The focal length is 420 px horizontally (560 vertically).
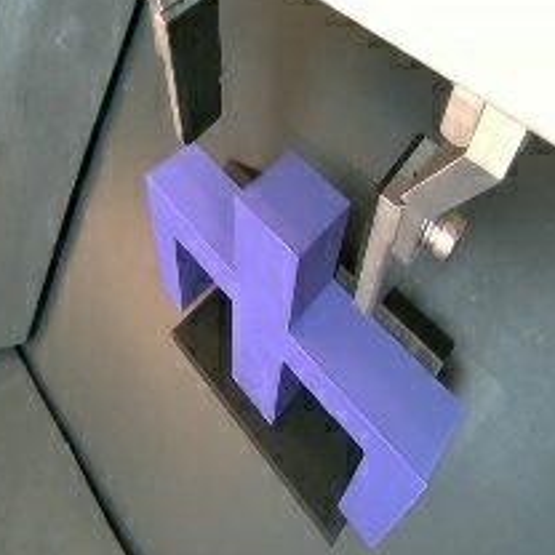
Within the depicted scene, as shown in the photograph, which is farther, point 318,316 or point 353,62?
point 353,62

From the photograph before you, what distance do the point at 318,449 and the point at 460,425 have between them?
6.8cm

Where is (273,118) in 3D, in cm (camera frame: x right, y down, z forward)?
(-0.3, -7.1, 24.7)

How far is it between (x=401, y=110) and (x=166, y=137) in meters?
0.157

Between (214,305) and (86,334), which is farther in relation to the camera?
(86,334)

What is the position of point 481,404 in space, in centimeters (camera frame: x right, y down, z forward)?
(9.5, 4.4, 19.9)

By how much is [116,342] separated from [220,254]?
6.76 inches

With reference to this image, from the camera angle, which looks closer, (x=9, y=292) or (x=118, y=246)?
(x=118, y=246)

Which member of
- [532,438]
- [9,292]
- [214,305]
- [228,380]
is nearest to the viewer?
[532,438]

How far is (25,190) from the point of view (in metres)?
0.312

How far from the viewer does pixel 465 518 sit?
202 mm

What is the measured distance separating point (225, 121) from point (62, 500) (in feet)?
0.817

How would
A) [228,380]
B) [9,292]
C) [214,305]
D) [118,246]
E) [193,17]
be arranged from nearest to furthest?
[193,17] < [228,380] < [214,305] < [118,246] < [9,292]

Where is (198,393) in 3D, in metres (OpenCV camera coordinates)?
(-0.053, 0.058, 0.275)

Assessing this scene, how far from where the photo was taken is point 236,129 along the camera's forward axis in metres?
0.259

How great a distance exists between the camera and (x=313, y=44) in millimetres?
235

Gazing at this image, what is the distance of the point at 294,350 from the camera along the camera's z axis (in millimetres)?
165

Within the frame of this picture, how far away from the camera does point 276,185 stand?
0.504 feet

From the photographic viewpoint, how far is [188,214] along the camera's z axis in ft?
0.616

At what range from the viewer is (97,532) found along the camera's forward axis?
30.4 cm

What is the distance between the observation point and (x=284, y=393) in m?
0.203

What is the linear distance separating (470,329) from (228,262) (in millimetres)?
117

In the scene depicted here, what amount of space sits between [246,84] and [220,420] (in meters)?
0.160
